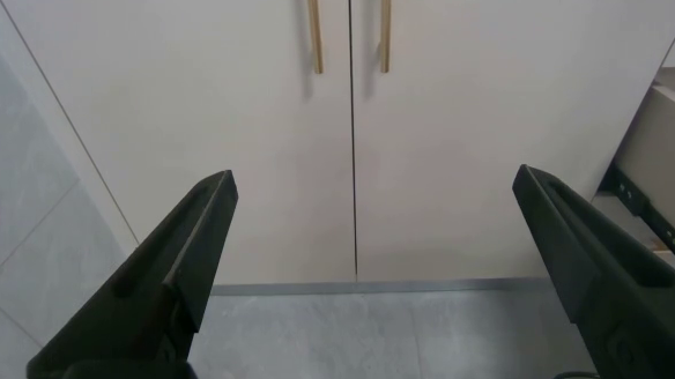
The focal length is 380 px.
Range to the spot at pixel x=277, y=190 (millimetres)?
627 mm.
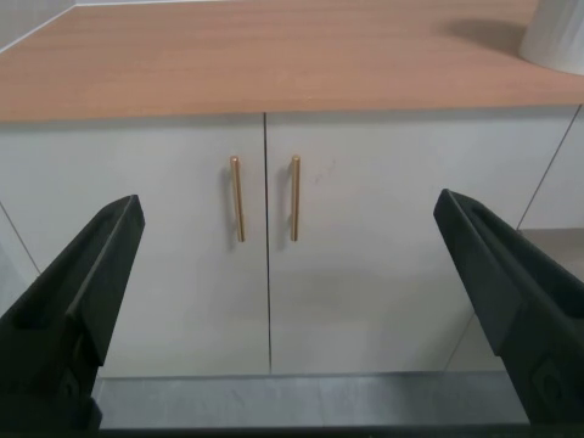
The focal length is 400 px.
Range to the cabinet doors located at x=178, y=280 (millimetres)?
703 mm.
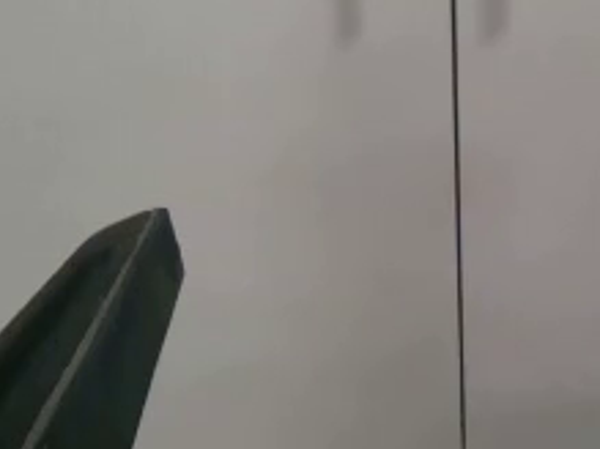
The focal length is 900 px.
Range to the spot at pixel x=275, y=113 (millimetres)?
565 mm.
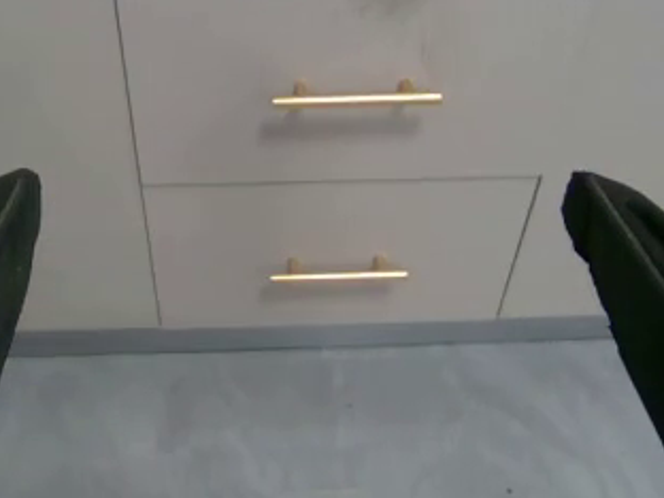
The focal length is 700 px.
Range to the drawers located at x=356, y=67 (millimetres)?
657 mm.
